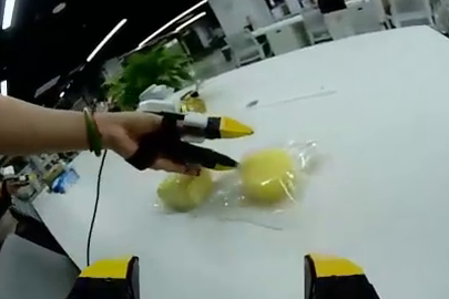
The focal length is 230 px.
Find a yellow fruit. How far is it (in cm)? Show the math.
Pixel: (184, 189)
Opposite edges: (157, 196), (213, 188)
Size in pixels = √((213 − 157)² + (196 − 188)²) = 57 px
Physical size ≈ 10.6 cm
Depth = focal length × physical size ÷ size in pixels = 230 × 10.6 ÷ 57 = 42.8 cm
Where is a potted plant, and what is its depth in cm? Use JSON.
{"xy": [148, 71], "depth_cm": 84.4}
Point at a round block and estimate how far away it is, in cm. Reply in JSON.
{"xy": [268, 174], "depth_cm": 31.1}
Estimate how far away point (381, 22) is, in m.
2.088
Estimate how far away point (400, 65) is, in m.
0.438
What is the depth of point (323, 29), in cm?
251.5
